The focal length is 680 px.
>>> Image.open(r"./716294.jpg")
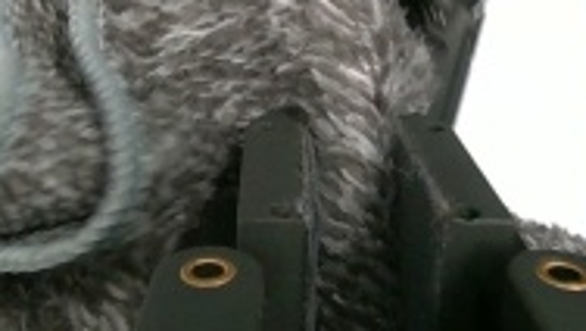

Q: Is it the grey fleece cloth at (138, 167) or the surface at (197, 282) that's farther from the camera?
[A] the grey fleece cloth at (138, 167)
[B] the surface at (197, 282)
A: A
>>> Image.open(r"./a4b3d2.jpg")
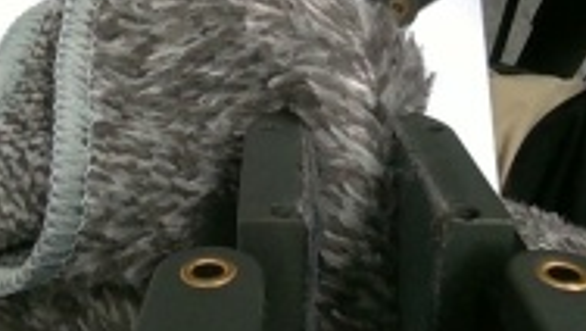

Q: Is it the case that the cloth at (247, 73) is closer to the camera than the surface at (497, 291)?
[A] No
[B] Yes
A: A
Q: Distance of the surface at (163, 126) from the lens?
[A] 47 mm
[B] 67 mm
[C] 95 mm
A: C
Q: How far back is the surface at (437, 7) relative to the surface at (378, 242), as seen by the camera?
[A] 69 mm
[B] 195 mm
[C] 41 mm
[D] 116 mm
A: B
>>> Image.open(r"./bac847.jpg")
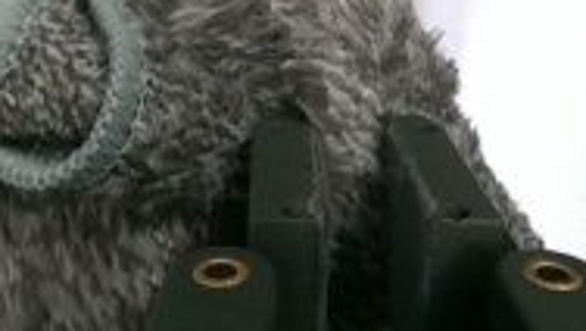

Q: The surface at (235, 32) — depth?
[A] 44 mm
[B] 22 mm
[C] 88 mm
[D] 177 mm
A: C
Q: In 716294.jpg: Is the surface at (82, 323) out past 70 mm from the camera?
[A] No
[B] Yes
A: B
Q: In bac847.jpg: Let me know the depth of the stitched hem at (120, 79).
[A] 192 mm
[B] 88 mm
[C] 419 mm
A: B
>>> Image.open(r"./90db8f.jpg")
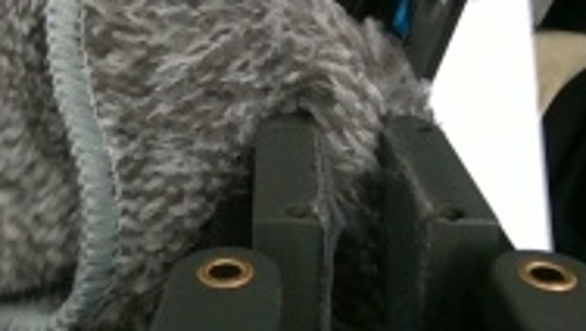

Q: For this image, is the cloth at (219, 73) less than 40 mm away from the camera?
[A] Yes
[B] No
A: B
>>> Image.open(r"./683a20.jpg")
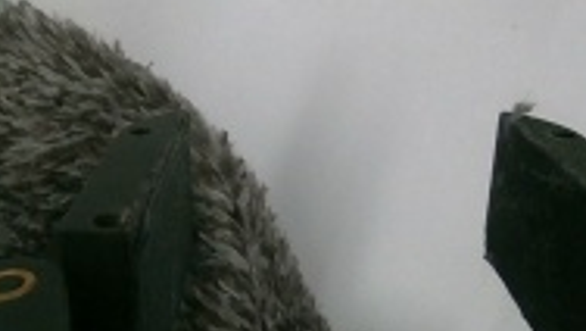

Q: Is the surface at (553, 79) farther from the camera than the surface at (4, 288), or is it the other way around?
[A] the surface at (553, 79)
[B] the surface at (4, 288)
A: A
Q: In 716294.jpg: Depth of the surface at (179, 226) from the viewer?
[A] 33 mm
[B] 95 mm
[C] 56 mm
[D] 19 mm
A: B
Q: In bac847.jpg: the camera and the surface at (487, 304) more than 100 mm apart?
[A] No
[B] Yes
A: A
